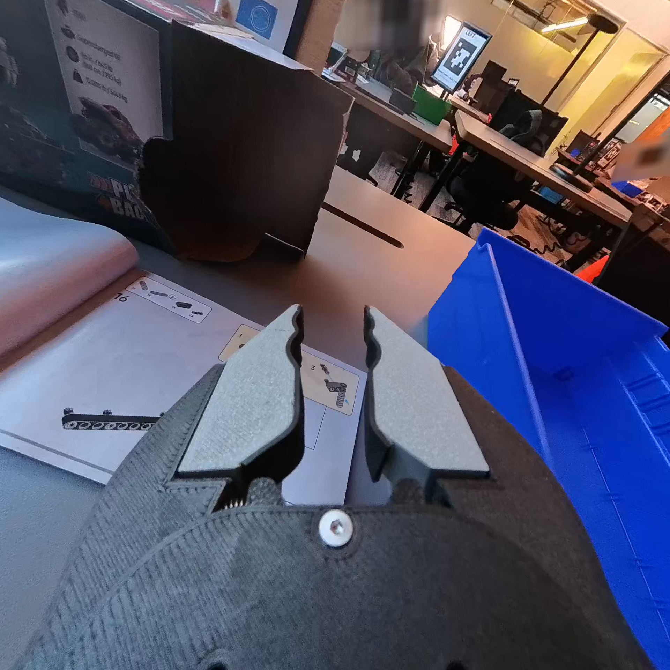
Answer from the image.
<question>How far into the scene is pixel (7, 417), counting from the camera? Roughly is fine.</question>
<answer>Looks like 5 in.</answer>
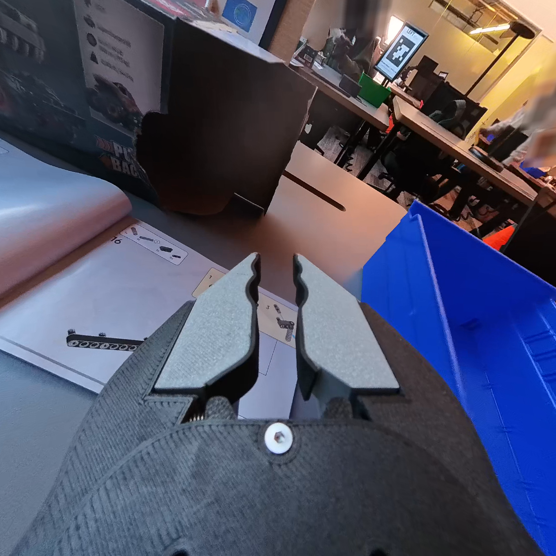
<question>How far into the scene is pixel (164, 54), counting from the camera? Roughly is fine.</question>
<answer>Looks like 6 in.</answer>
